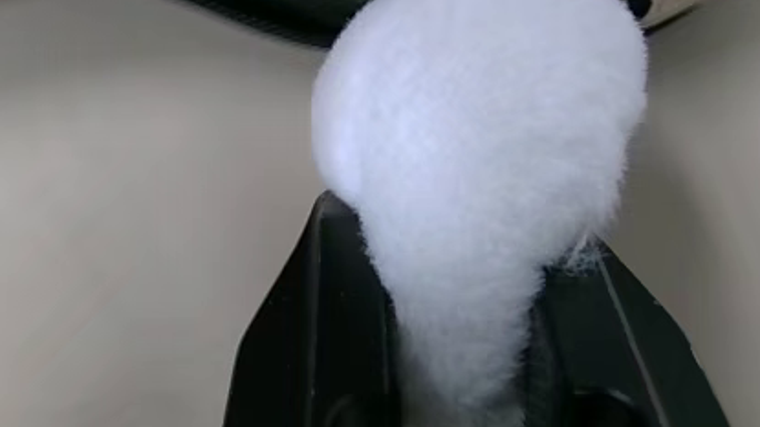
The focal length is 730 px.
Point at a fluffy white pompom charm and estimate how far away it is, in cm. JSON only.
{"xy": [482, 92], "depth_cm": 6.8}
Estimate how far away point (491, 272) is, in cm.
6.5
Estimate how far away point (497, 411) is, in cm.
7.1
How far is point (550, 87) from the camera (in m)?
0.07
